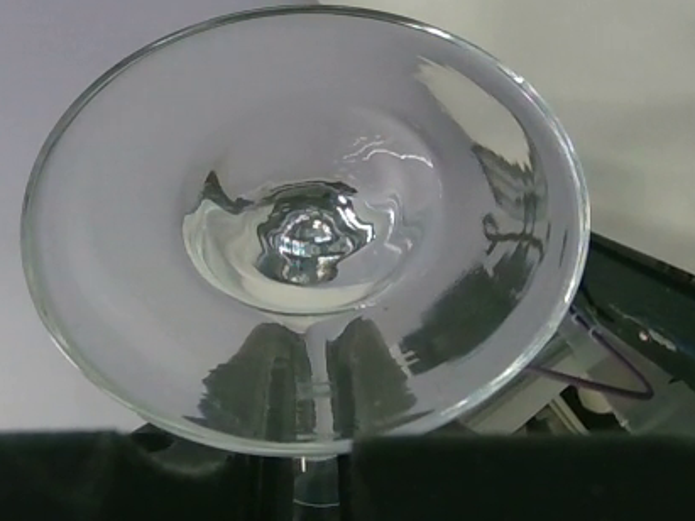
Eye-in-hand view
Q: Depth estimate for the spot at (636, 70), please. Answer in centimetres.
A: ~22.6 centimetres.
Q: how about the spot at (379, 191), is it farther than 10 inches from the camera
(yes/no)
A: No.
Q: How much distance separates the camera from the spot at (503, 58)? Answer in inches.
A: ~13.5 inches.
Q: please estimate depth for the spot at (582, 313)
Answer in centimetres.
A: ~67.0 centimetres.
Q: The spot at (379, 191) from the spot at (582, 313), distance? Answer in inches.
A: ~21.8 inches.
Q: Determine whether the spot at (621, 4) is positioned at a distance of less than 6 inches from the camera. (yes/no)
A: No.
